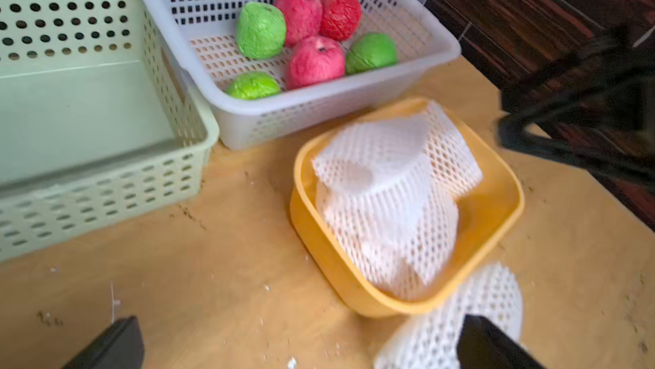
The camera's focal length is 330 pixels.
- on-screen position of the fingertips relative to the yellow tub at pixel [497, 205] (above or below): below
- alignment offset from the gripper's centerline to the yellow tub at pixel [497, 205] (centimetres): right 22, down 13
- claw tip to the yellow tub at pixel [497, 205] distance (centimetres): 35
